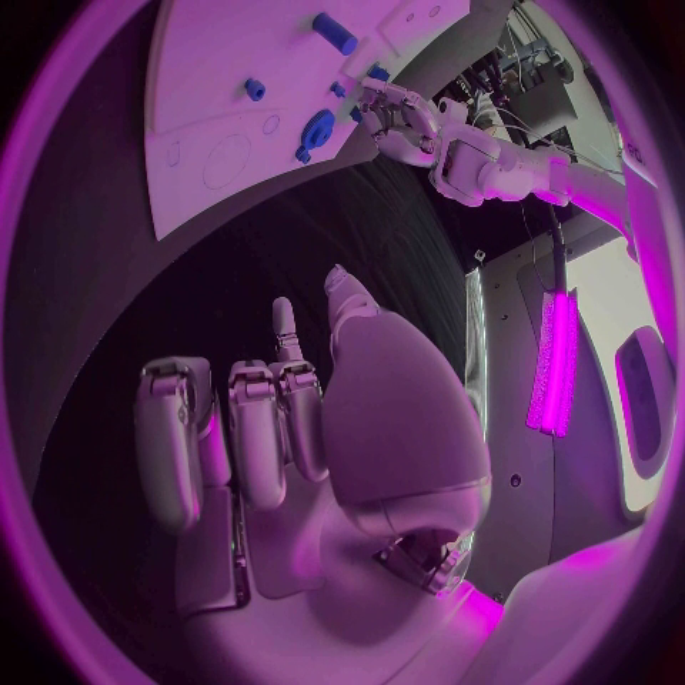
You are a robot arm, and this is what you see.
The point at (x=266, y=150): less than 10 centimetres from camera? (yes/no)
No
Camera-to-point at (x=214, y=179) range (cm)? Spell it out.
Sixteen centimetres
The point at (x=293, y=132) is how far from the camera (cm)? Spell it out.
Twenty centimetres
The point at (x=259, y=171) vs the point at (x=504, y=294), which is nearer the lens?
The point at (x=259, y=171)
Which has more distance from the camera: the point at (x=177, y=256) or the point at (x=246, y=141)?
The point at (x=177, y=256)
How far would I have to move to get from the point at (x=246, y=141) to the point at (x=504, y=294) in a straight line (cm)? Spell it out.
Two hundred fifty-nine centimetres
